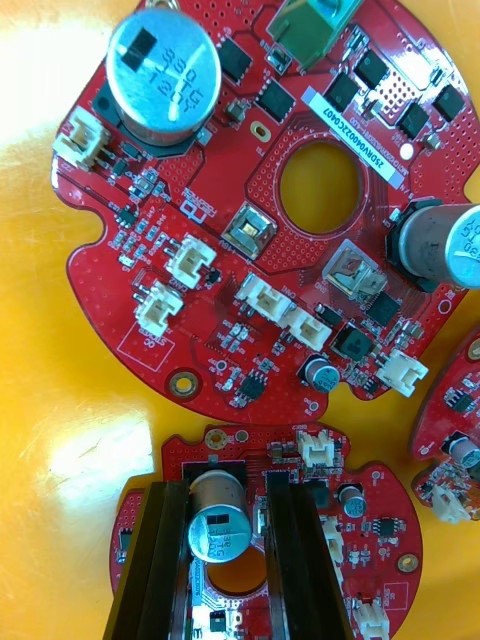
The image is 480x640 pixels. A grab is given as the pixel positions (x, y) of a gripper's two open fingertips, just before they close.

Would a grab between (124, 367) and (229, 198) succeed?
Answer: Yes

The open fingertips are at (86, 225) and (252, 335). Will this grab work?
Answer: No

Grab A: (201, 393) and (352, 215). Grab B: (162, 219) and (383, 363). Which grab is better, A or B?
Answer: A

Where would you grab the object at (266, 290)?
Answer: [[240, 364], [319, 253]]

